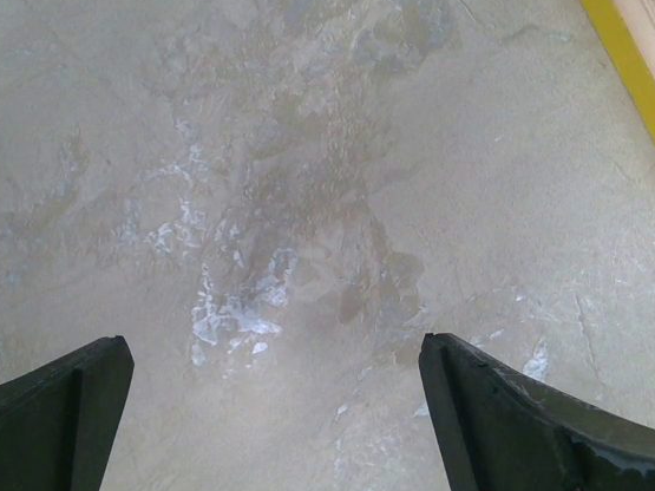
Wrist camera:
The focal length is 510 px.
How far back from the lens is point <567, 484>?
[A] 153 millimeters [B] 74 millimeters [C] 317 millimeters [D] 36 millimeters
B
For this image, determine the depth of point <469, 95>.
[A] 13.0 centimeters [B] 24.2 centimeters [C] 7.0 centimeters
B
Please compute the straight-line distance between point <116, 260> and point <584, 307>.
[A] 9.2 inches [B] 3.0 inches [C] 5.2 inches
A
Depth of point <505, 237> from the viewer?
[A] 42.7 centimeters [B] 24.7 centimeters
B
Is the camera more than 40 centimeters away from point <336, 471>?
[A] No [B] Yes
A
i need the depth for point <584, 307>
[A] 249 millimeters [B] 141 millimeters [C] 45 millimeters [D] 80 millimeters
A
